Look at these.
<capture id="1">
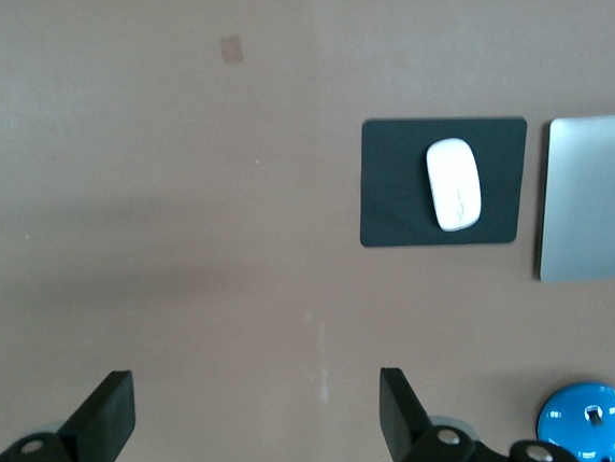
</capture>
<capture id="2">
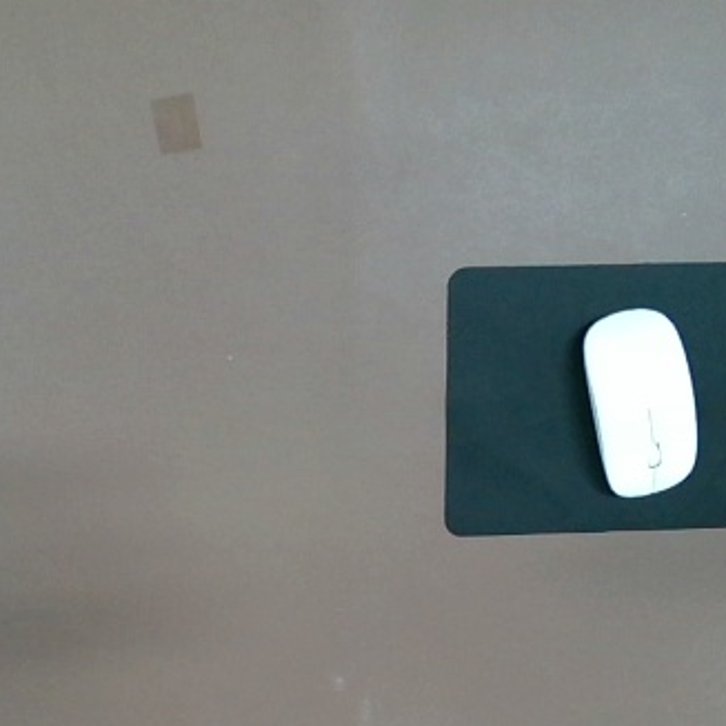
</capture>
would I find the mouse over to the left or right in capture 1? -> Right.
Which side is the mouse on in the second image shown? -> Right.
